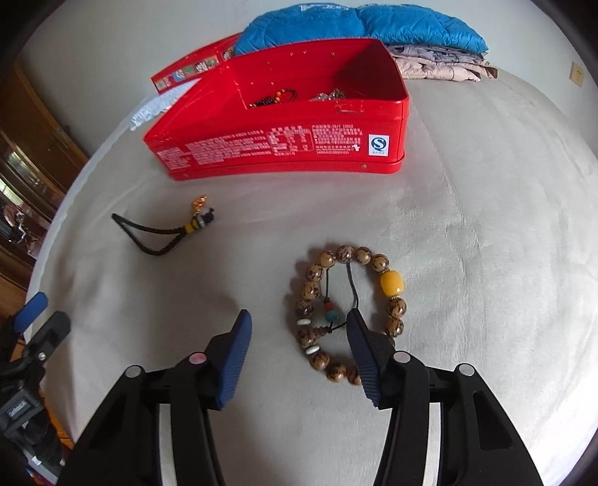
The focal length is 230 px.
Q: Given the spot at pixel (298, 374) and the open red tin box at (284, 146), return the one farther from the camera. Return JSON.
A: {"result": "open red tin box at (284, 146)"}
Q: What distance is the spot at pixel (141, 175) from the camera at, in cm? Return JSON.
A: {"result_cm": 26.4}
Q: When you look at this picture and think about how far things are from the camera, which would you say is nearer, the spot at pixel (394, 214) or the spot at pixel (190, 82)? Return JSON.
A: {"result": "spot at pixel (394, 214)"}
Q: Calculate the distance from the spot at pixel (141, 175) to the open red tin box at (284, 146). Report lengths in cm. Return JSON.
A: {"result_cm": 24.2}
